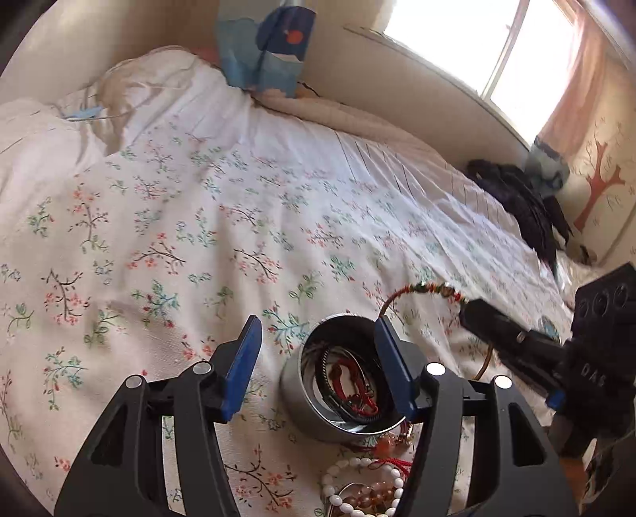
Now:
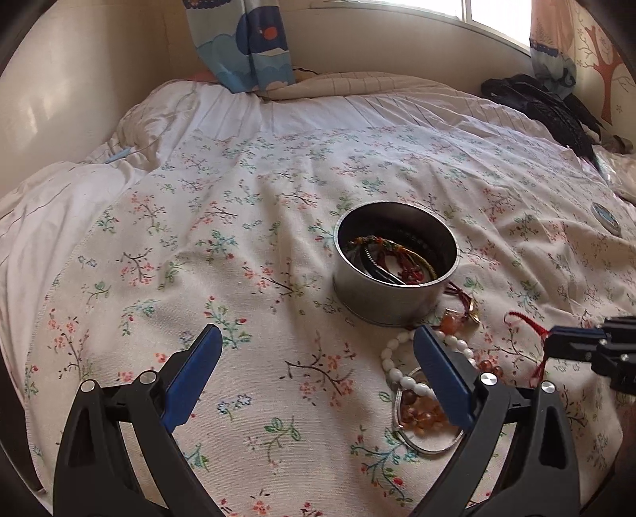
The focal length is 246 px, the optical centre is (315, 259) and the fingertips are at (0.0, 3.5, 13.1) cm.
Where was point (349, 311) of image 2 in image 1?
[294, 425]
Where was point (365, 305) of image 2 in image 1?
[310, 426]
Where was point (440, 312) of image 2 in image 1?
[379, 434]
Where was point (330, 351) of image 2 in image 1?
[271, 469]
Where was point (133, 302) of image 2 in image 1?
[57, 350]
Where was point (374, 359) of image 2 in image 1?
[314, 484]
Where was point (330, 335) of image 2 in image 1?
[272, 453]
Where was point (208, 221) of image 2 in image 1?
[151, 263]
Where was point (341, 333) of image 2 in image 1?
[284, 454]
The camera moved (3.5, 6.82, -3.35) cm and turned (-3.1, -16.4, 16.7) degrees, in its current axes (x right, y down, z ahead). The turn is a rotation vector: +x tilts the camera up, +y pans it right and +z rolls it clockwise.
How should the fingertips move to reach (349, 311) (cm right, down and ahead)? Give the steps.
Match in image 1: (294, 425)
Lens distortion: too large to triangulate
Depth ≈ 19.0 cm
Right of the camera = (x − centre x) × depth ÷ focal length = (349 − 315) × 19.0 ÷ 246 = 2.6 cm
Down from the camera = (y − centre y) × depth ÷ focal length = (311 − 259) × 19.0 ÷ 246 = 4.0 cm
From the fingertips = (right, down, depth) − fingertips = (2.6, 4.0, 19.0) − (0.0, 3.5, 13.1) = (2.6, 0.5, 5.9) cm
Between the fingers? no
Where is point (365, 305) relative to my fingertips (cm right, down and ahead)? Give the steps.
Match in image 1: (310, 426)
Lens distortion: too large to triangulate
Depth ≈ 17.2 cm
Right of the camera = (x − centre x) × depth ÷ focal length = (365 − 315) × 17.2 ÷ 246 = 3.5 cm
Down from the camera = (y − centre y) × depth ÷ focal length = (305 − 259) × 17.2 ÷ 246 = 3.2 cm
From the fingertips = (right, down, depth) − fingertips = (3.5, 3.2, 17.2) − (0.0, 3.5, 13.1) = (3.5, -0.3, 4.1) cm
Between the fingers? no
